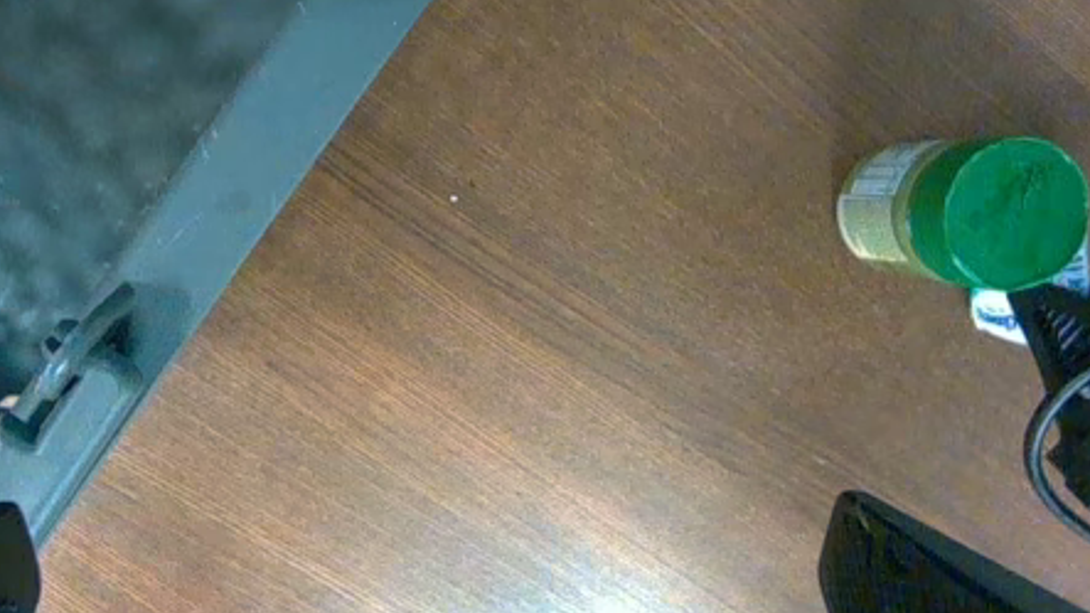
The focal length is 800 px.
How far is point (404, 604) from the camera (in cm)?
42.6
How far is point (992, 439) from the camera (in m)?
0.439
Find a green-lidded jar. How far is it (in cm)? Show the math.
Pixel: (960, 210)
Opposite edges: (963, 141), (963, 284)
Size in pixels = 284 - 141 = 143 px
Real size ≈ 6.2 cm
Depth = focal length · real size / size in pixels = 800 · 6.2 / 143 = 34.7 cm
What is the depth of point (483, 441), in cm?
42.0
